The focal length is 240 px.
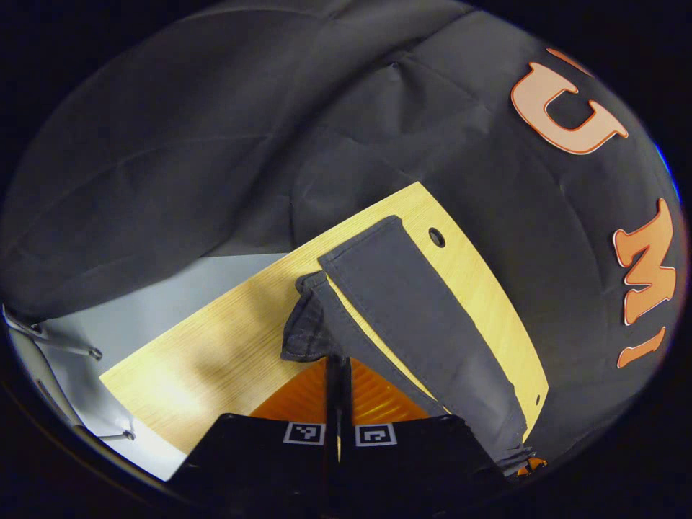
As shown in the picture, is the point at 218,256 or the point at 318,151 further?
the point at 218,256

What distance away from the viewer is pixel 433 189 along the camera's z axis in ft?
1.996

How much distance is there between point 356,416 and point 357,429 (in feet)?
0.044

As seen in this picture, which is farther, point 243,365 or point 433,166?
point 433,166

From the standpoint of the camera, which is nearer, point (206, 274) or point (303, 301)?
point (303, 301)

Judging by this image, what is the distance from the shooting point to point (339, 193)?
31.68 inches

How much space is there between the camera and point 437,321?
1.278 ft

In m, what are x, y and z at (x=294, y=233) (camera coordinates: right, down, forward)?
(-0.244, -0.139, 1.069)

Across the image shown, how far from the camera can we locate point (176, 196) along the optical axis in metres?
0.461

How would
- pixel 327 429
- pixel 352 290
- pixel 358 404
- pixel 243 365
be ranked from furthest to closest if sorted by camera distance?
pixel 352 290, pixel 243 365, pixel 358 404, pixel 327 429

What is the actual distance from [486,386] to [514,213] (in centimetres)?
48.4

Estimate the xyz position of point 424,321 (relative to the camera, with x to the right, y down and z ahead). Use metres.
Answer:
(0.136, 0.122, 0.372)

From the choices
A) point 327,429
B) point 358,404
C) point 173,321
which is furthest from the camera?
point 173,321

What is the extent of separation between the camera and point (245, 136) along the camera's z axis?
44.0cm

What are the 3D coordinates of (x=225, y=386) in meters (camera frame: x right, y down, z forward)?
(-0.130, 0.155, 0.190)

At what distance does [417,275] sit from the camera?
0.417 metres

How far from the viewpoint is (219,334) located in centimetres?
21.5

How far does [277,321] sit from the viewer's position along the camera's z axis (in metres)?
0.256

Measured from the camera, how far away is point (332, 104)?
0.501 m

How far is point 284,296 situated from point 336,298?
2.77 inches

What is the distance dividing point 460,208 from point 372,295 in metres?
0.439

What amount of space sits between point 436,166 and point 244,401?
699 millimetres

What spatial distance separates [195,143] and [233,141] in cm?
9.7
